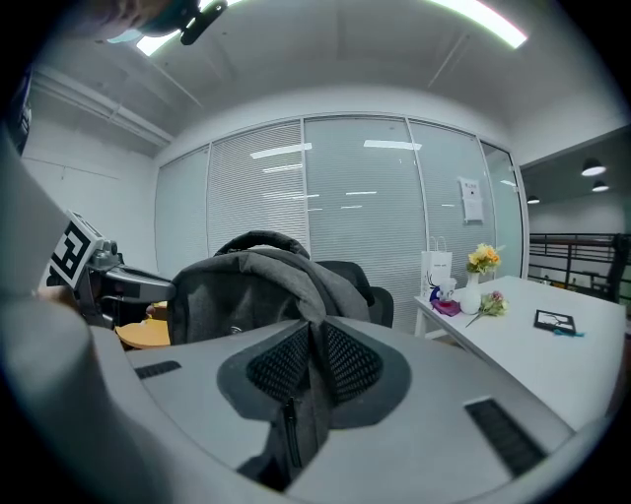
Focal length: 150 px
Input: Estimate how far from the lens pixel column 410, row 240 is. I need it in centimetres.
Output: 125.6 cm
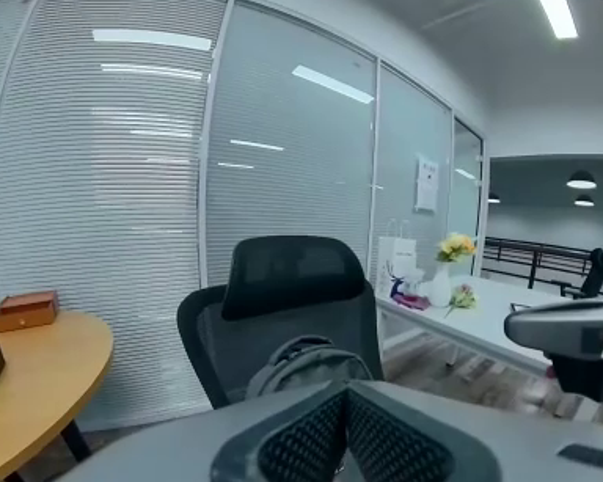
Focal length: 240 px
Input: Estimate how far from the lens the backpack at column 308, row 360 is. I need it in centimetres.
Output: 43.0 cm
